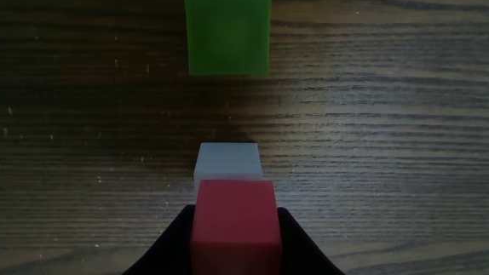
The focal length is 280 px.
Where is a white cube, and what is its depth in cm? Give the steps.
Location: (227, 160)
Opposite edges: (195, 169), (259, 157)
Size in the image = √((259 − 195)² + (169 − 157)²) = 65 px
True size ≈ 2.6 cm
Distance from the camera = focal length × true size / size in the image = 280 × 2.6 / 65 = 11.2 cm
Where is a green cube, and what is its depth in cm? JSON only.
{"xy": [227, 30], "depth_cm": 8.4}
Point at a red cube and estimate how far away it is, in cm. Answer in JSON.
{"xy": [235, 218], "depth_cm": 8.0}
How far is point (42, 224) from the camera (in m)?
0.141
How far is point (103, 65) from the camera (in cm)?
11.3
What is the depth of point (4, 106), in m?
0.119
